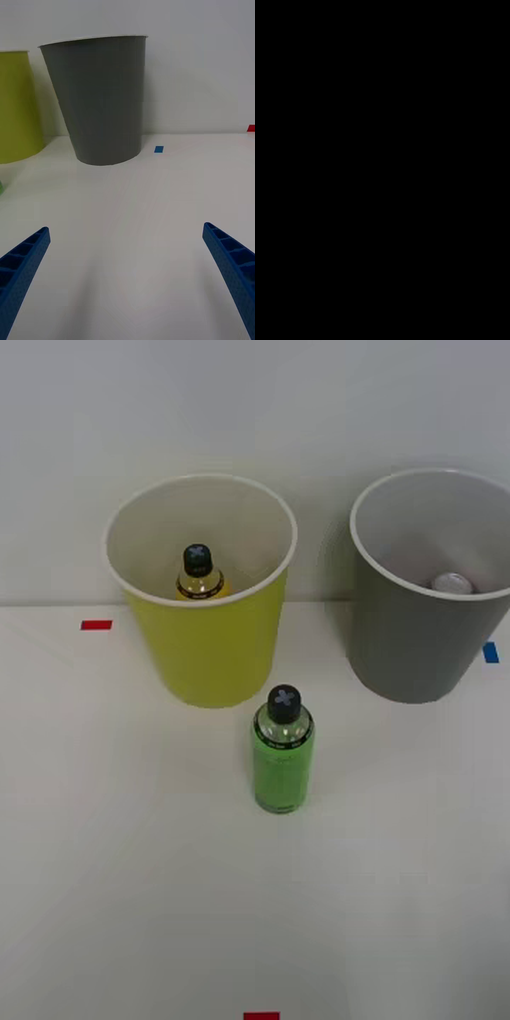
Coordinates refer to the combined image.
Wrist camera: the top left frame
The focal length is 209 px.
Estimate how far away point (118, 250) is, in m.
0.25
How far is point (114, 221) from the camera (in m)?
0.29
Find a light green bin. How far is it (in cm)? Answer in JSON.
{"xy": [18, 106], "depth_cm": 45.5}
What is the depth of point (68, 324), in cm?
18.3
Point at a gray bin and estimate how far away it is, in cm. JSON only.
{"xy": [101, 101], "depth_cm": 36.8}
